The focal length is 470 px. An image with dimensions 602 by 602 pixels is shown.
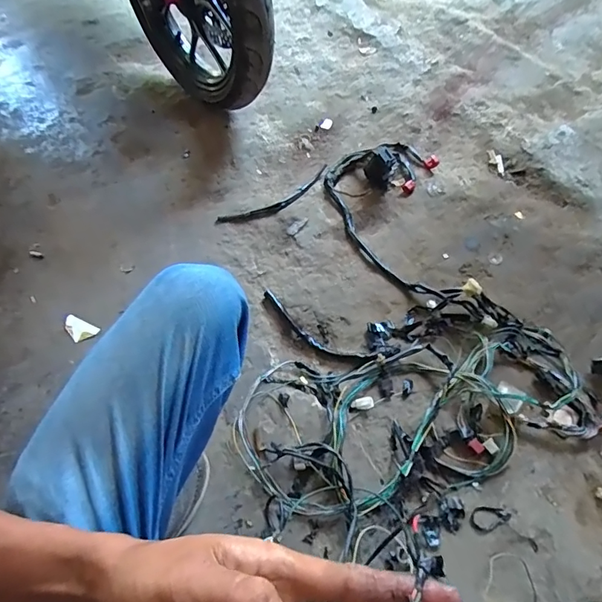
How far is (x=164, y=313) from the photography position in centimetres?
43.5

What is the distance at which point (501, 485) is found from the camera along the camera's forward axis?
70.3 cm

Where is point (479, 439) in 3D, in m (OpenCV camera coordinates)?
(0.277, 0.216, 0.727)

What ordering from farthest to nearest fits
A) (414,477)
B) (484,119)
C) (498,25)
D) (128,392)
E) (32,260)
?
(498,25)
(484,119)
(32,260)
(414,477)
(128,392)

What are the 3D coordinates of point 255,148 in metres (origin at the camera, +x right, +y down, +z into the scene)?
(-0.106, -0.354, 1.086)

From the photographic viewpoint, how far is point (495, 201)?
100.0 cm

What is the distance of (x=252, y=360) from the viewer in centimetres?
81.7

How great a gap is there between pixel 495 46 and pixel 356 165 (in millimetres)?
585

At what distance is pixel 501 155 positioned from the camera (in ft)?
3.481

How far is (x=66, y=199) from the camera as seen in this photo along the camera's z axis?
101.5 centimetres

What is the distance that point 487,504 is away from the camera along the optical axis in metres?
0.690

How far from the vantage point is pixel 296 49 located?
4.119ft

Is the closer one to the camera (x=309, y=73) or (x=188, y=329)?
(x=188, y=329)

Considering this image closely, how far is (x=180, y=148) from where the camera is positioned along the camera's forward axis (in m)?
1.080

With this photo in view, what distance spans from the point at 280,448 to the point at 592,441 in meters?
0.492

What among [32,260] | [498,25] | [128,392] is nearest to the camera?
[128,392]

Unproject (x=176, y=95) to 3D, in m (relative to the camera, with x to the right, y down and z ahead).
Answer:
(-0.319, -0.527, 1.200)

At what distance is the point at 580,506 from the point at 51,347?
0.890 meters

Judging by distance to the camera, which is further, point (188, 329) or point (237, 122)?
point (237, 122)

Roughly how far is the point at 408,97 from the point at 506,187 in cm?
33.6

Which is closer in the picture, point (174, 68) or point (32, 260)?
point (32, 260)

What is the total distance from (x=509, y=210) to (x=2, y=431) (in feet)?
3.410

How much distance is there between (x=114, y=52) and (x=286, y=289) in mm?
886
